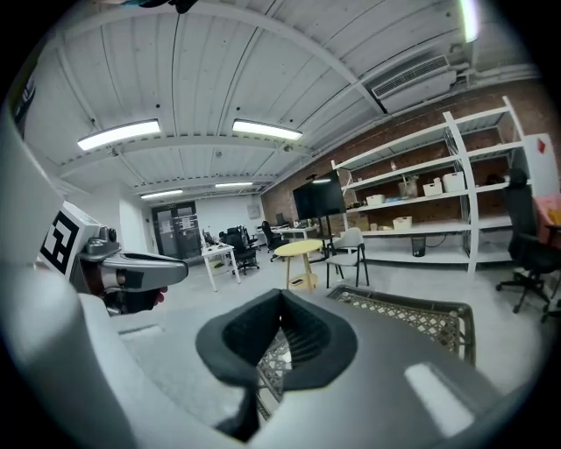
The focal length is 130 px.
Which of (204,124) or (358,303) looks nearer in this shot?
(358,303)

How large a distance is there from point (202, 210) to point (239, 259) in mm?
3417

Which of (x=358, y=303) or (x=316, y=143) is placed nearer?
(x=358, y=303)

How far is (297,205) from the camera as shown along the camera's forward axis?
2942mm

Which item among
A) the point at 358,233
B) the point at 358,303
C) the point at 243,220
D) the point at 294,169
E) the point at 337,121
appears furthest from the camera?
the point at 243,220

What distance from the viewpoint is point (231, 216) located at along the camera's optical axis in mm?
5677

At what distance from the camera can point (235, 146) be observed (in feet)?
7.591

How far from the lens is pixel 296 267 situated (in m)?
2.826

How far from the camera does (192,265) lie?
4545mm

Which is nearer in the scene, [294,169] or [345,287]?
[345,287]

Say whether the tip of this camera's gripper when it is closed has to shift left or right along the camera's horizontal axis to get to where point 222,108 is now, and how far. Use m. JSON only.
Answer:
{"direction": "left", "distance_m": 0.890}

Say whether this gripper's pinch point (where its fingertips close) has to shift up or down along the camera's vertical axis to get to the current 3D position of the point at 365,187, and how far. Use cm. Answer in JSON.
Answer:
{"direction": "up", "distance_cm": 77.1}

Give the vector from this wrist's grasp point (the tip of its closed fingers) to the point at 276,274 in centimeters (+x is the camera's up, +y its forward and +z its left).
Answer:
(-102.9, 253.9, 10.3)

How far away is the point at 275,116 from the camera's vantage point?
1975 mm

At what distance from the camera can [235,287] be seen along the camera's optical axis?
2383 mm

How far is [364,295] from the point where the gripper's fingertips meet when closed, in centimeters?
65.2

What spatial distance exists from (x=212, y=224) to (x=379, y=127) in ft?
20.412

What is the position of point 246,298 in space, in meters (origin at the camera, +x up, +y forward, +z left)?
(-1.207, 1.908, 0.560)

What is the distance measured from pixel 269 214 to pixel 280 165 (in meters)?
2.433

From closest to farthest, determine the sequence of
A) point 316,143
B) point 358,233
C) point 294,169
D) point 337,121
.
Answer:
point 358,233
point 337,121
point 316,143
point 294,169

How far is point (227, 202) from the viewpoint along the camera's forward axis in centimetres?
561.9

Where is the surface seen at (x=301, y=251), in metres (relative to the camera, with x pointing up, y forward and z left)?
(-0.304, 1.393, -0.207)

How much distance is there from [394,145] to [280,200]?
4.062m

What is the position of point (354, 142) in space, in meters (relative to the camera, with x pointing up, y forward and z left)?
(1.754, 2.407, -1.582)

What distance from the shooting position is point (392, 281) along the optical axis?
139.2 centimetres

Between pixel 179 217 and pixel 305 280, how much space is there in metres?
5.616

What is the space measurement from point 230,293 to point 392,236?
3242 millimetres
